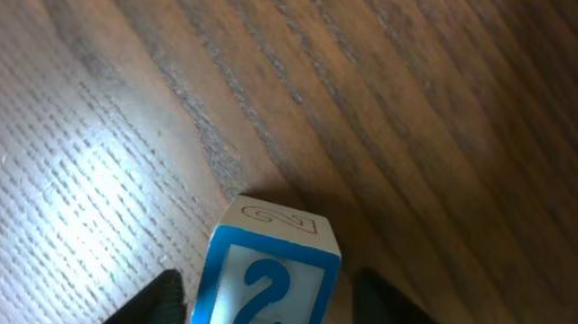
- depth of the point at [264, 5]
In inches, please. Number only.
= 4.1
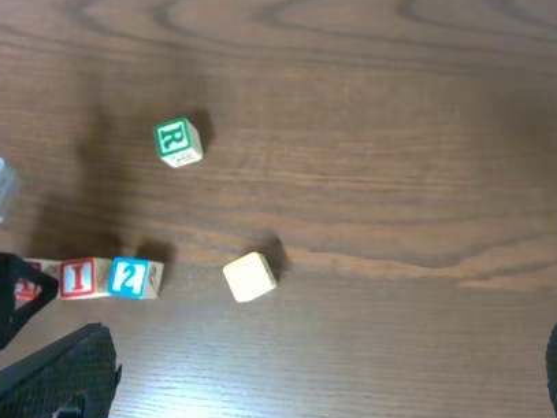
- depth of the point at [181, 82]
In inches, please. Number only.
= 17.0
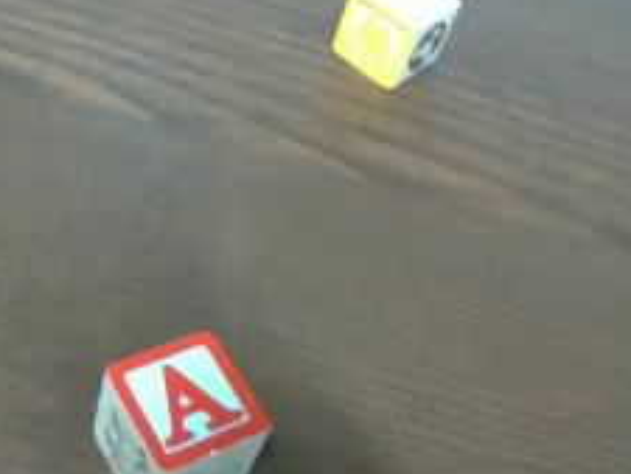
- depth of the point at [79, 21]
In inches, please. Number only.
= 13.0
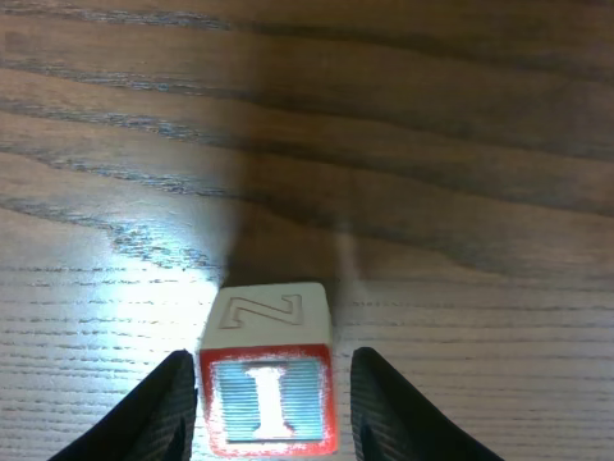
- depth of the point at [390, 202]
In inches, please. Number only.
= 4.4
